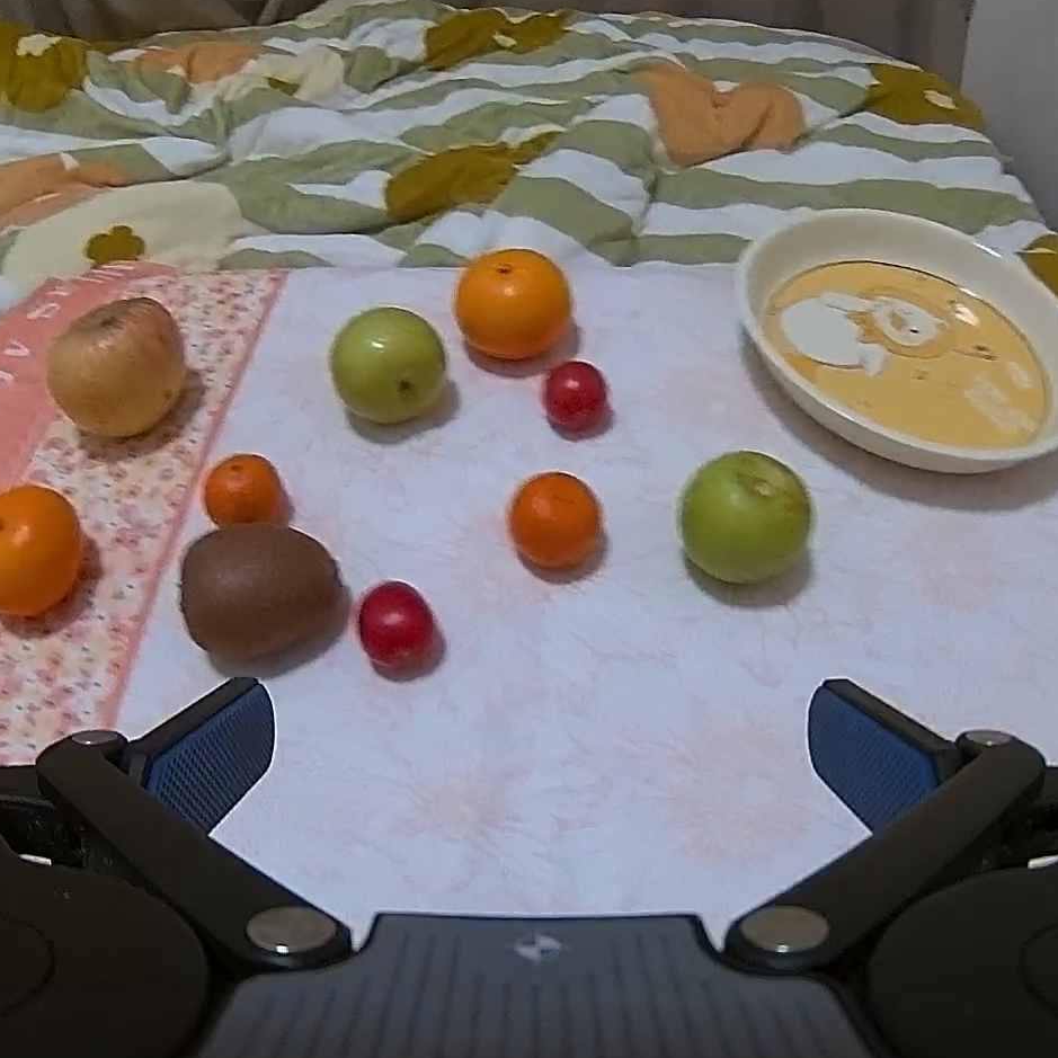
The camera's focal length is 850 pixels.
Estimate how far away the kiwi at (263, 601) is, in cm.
32.3
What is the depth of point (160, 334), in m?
0.373
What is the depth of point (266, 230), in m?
0.834
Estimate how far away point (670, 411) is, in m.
0.398
